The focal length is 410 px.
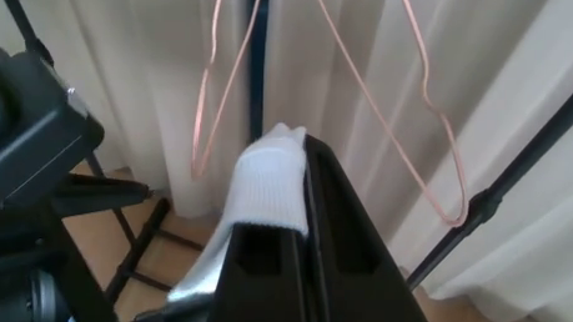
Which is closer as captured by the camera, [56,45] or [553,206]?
[553,206]

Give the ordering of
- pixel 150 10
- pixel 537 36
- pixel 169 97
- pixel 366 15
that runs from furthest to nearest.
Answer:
pixel 169 97 > pixel 150 10 > pixel 366 15 > pixel 537 36

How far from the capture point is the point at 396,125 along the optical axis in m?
0.85

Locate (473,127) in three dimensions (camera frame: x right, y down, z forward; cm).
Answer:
(31.2, -5.5, 69.5)

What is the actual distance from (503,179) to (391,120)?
362 millimetres

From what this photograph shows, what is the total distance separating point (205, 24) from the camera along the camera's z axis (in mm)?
783

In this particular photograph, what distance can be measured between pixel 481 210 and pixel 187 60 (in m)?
0.62

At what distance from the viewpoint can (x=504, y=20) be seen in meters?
0.56

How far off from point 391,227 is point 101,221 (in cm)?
97.0

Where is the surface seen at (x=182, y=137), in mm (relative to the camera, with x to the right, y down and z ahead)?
(-271, -60, 1055)

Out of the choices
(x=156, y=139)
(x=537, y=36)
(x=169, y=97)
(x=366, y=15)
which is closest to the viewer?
(x=537, y=36)

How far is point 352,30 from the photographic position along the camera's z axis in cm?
66.7

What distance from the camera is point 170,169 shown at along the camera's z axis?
1147 millimetres

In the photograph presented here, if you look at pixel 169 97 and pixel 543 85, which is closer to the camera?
pixel 543 85

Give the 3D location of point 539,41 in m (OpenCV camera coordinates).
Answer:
(0.326, -0.154, 0.541)

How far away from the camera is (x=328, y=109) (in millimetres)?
848

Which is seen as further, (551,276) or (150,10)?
(551,276)

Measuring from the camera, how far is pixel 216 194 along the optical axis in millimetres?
1305

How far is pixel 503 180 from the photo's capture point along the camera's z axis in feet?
1.61

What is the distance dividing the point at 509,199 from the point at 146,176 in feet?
3.48

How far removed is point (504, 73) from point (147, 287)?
1.14 meters

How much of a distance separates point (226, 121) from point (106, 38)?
32.4cm

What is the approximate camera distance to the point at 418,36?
64.1cm
